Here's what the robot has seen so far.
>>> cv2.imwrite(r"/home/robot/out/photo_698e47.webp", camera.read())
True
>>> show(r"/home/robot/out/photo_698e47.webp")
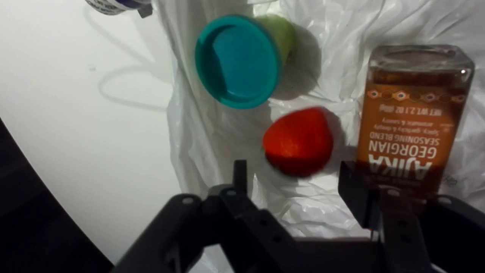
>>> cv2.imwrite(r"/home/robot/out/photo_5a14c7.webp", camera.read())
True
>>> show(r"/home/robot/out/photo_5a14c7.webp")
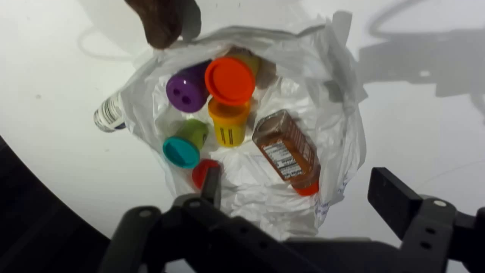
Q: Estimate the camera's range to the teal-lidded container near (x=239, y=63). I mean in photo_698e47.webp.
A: Its depth is about 15.5 cm.
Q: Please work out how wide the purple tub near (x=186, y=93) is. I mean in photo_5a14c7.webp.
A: 4.3 cm wide.
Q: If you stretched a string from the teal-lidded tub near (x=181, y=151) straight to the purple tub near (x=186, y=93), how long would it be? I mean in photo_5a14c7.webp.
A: It comes to 10.2 cm.
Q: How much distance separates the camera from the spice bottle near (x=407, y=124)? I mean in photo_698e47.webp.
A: 13.2 cm.
